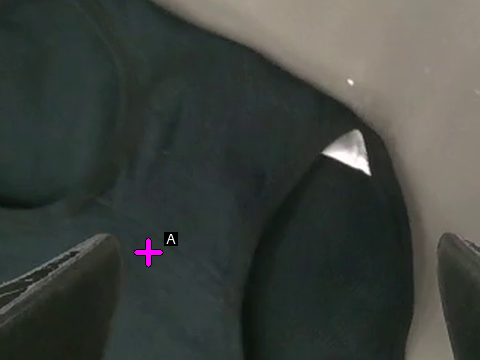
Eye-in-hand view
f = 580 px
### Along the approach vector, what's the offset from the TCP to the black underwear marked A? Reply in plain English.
4.2 centimetres from the fingertips.

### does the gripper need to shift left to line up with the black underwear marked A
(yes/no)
yes

